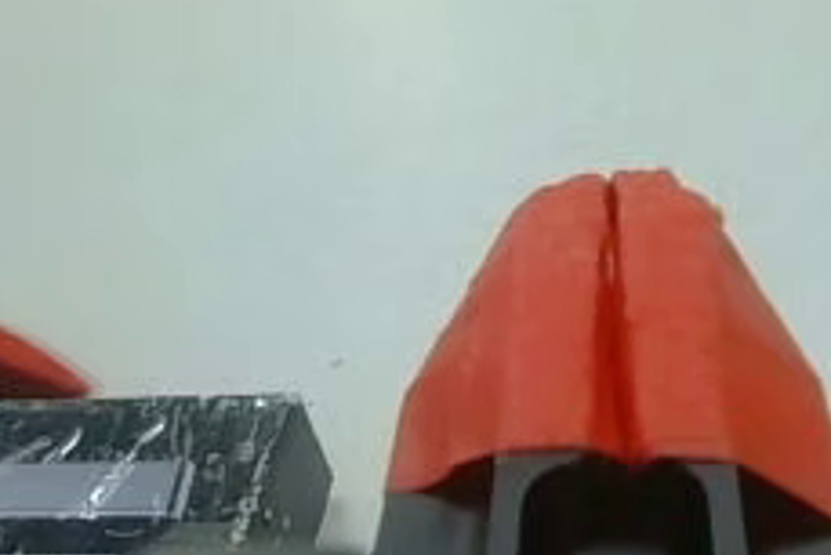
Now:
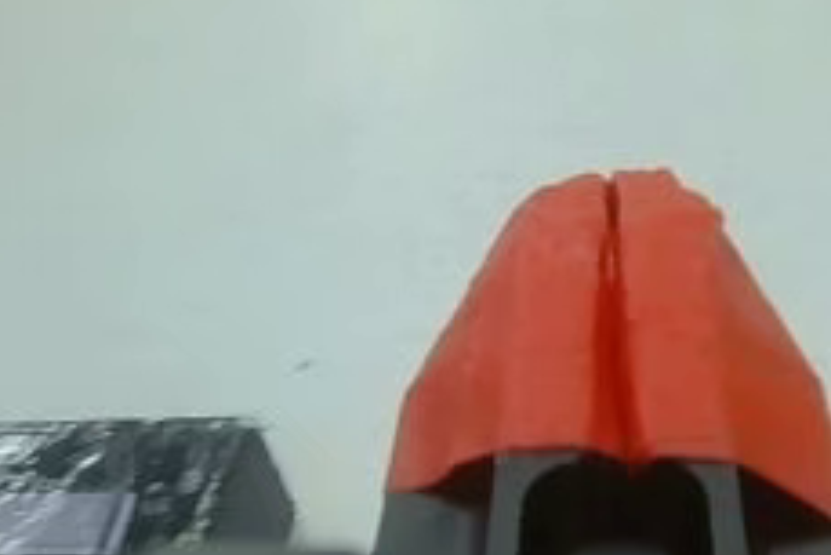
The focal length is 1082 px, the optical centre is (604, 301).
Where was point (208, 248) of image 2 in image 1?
[247, 254]
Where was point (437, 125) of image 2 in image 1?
[455, 137]
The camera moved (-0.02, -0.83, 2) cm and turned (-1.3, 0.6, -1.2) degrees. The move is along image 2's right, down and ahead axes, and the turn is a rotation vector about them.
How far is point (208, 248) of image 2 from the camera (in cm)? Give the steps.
Same point in image 1: (247, 254)
Lens distortion: small
With the camera's turn undone = (247, 254) rotated by (1.3, -0.6, 1.2) degrees = (235, 222)
Disparity in x = 235 - 208 = 27 px
Pixels from centre = 235 - 604 = -369 px
Depth = (focal length × move right - pixels from centre × move ahead) / disparity = (1082 × (-0.02) - (-369) × 2) / 27 = (-21.64 - (-738)) / 27 = 716.36 / 27 = 26.5 cm
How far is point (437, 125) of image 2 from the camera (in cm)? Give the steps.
Same point in image 1: (455, 137)
Lens distortion: small
With the camera's turn undone = (455, 137) rotated by (1.3, -0.6, 1.2) degrees = (447, 108)
Disparity in y = 108 - 125 = -17 px
Pixels from centre = 108 - 301 = -193 px
Depth = (focal length × move down - pixels from centre × move ahead) / disparity = (1082 × (-0.83) - (-193) × 2) / (-17) = (-898.06 - (-386)) / (-17) = -512.06 / (-17) = 30.1 cm
